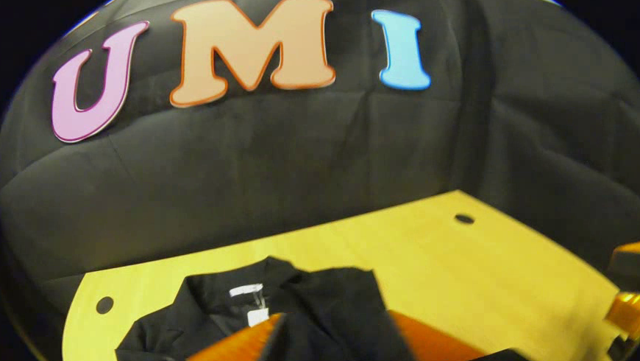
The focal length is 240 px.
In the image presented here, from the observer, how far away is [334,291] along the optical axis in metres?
0.28

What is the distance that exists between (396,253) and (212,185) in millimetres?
377

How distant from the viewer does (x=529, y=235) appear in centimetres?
37.9

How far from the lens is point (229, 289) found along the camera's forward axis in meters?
0.30

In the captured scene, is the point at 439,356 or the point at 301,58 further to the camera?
the point at 301,58

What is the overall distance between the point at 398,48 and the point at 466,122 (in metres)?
0.30

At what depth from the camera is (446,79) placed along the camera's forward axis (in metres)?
0.47

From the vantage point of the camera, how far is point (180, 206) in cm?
41.0

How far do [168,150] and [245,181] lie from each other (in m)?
0.17

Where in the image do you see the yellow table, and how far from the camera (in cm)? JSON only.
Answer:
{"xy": [485, 272], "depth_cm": 29.7}

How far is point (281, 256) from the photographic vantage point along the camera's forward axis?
403 mm

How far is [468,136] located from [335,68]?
429mm

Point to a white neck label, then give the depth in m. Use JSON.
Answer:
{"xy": [246, 290], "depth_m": 0.301}

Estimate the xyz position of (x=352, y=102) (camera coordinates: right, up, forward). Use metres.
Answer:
(0.062, 0.180, 0.446)

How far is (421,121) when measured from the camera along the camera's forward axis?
0.50 m

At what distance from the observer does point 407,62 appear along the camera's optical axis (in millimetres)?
427

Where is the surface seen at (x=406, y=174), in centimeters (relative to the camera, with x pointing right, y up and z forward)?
(21.7, 2.1, 56.0)

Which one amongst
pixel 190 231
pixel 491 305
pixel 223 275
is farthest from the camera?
pixel 190 231

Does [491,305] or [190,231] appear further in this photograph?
[190,231]

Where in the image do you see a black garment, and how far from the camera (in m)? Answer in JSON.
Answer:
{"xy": [316, 331], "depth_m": 0.212}
